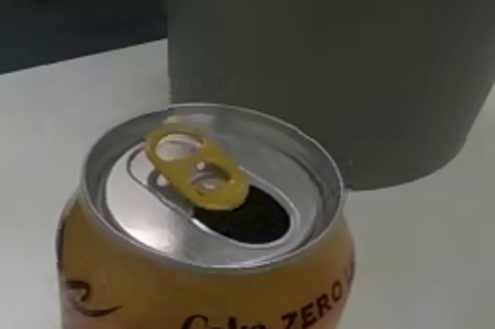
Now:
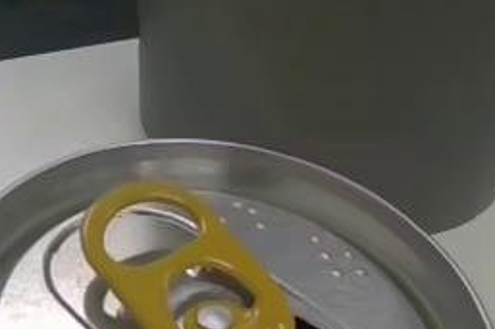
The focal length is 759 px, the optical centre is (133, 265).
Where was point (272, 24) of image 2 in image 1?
[266, 27]
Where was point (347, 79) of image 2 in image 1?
[324, 65]
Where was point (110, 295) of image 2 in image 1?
[160, 176]
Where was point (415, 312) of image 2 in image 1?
[311, 181]
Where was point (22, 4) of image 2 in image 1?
[52, 6]
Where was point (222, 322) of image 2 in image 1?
[214, 186]
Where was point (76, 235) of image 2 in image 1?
[141, 152]
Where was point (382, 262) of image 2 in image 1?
[297, 159]
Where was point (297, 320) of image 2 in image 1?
[250, 186]
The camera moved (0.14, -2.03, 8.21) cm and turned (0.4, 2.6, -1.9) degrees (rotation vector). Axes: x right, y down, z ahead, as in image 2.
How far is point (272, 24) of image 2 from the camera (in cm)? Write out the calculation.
Same point in image 1: (266, 27)
Lens distortion: small
With the camera's turn undone = (266, 27) rotated by (-0.4, -2.6, 1.9) degrees = (238, 38)
Disparity in x = 238 − 272 = -34 px
Pixels from centre = 238 − 133 = 105 px
Depth = (focal length × move right − pixels from centre × move ahead) ÷ disparity = (759 × 0.14 − 105 × 8.21) ÷ (-34) = (106.26 − 862.05) ÷ (-34) = -755.79 ÷ (-34) = 22.2 cm
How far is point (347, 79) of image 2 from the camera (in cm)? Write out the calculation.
Same point in image 1: (324, 65)
Lens distortion: small
With the camera's turn undone = (324, 65) rotated by (-0.4, -2.6, 1.9) degrees = (294, 79)
Disparity in x = 294 − 347 = -53 px
Pixels from centre = 294 − 133 = 161 px
Depth = (focal length × move right − pixels from centre × move ahead) ÷ disparity = (759 × 0.14 − 161 × 8.21) ÷ (-53) = (106.26 − 1321.81) ÷ (-53) = -1215.55 ÷ (-53) = 22.9 cm
